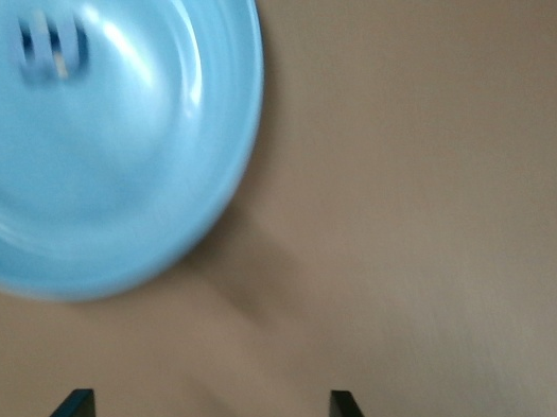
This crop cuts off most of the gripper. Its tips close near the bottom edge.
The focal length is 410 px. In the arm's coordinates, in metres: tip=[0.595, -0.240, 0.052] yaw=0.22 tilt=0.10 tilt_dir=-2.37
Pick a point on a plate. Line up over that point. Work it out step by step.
Plate: pixel (108, 180)
Spot straight below the gripper: (227, 360)
Gap right in the picture ≈ -0.056 m
Gap up in the picture ≈ 0.095 m
Picture right, in the arm's axes = (cos(yaw), sin(yaw)) = (cos(0.22), sin(0.22)) = (0.976, 0.218)
Picture up, in the arm's axes = (-sin(yaw), cos(yaw)) = (-0.218, 0.976)
Move = gap right · picture right + gap up · picture up = -0.056 · (0.976, 0.218) + 0.095 · (-0.218, 0.976) = (-0.075, 0.081) m
Goal = tip + move = (0.595, -0.240) + (-0.075, 0.081) = (0.520, -0.159) m
Distance to move = √((-0.075)² + 0.081²) = 0.110 m
Lined up already (within 0.02 m)? 0.110 ≥ 0.02, so no
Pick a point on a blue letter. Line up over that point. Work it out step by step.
Blue letter: pixel (54, 45)
Spot straight below the gripper: (227, 360)
Gap right in the picture ≈ -0.077 m
Gap up in the picture ≈ 0.160 m
Picture right, in the arm's axes = (cos(yaw), sin(yaw)) = (cos(0.22), sin(0.22)) = (0.976, 0.218)
Picture up, in the arm's axes = (-sin(yaw), cos(yaw)) = (-0.218, 0.976)
Move = gap right · picture right + gap up · picture up = -0.077 · (0.976, 0.218) + 0.160 · (-0.218, 0.976) = (-0.110, 0.139) m
Goal = tip + move = (0.595, -0.240) + (-0.110, 0.139) = (0.485, -0.101) m
Distance to move = √((-0.110)² + 0.139²) = 0.177 m
Lined up already (within 0.02 m)? 0.177 ≥ 0.02, so no
